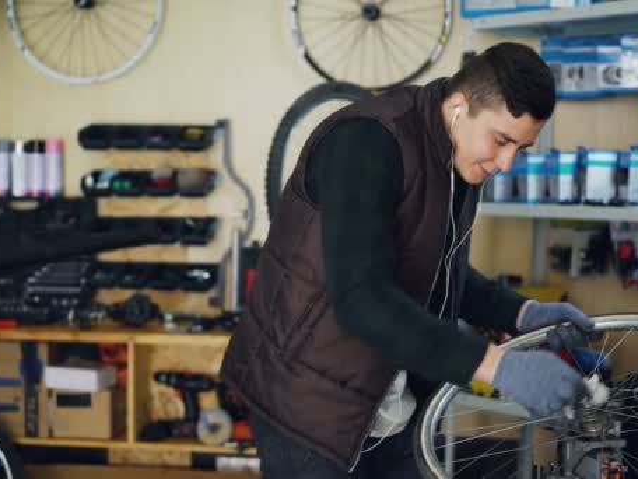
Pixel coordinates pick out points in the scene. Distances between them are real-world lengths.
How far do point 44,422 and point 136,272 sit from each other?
64 centimetres

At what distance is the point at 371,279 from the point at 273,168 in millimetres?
2237

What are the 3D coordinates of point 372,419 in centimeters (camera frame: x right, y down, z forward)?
(10, 32, 181)

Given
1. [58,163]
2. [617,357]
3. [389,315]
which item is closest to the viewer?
[389,315]

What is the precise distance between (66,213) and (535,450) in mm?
2083

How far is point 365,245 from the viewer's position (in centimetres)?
158

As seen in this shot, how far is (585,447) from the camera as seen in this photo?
1.76 meters

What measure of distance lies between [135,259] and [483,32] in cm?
157

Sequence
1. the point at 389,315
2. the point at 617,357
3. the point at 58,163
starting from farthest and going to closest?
the point at 58,163 > the point at 617,357 > the point at 389,315

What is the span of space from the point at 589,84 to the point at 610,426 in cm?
186

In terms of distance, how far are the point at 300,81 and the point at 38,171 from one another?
108 cm

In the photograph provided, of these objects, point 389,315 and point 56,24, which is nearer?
point 389,315

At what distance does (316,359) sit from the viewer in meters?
1.81

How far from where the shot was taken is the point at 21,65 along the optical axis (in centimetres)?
407

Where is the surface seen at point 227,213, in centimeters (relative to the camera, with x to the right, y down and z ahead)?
(-35, -10, 392)

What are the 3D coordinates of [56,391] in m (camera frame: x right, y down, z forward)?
(-0.95, 0.55, 3.70)

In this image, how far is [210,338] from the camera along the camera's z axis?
354 cm

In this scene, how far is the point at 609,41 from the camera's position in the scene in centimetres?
329

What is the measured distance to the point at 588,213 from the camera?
3.08 m

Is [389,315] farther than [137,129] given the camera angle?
No

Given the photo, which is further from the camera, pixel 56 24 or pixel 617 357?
pixel 56 24

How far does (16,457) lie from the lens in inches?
140

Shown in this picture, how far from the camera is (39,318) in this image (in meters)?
3.71
